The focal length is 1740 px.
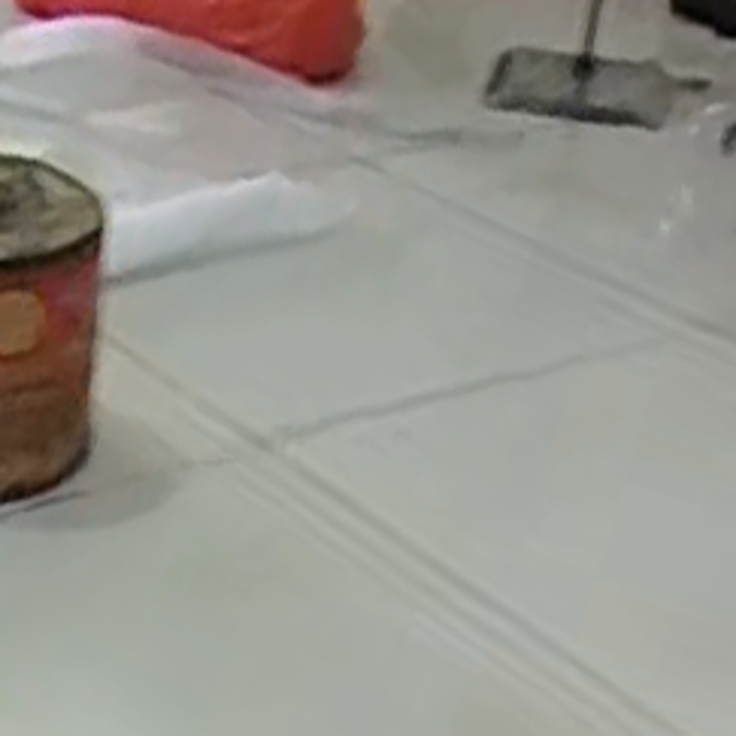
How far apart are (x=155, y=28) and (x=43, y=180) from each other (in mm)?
738

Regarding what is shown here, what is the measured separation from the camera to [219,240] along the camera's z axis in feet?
4.352

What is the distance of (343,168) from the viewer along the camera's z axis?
160.2 centimetres

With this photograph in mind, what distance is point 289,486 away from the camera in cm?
98.5

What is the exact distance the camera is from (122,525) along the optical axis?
960mm

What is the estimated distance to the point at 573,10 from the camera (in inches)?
70.91

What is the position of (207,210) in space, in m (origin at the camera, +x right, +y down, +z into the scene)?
(-0.121, -0.117, 1.315)

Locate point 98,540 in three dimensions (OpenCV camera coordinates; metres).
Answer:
(-0.147, 0.094, 0.941)

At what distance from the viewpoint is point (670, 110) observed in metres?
1.779

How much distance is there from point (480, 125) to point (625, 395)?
0.390 meters

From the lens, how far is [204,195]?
4.282 ft

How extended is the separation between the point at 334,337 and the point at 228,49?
17.19 inches

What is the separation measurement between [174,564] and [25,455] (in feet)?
0.328

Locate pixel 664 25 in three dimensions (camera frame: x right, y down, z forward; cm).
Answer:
(30.6, -35.3, 191.4)

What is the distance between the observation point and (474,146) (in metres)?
1.563

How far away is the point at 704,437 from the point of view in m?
1.239
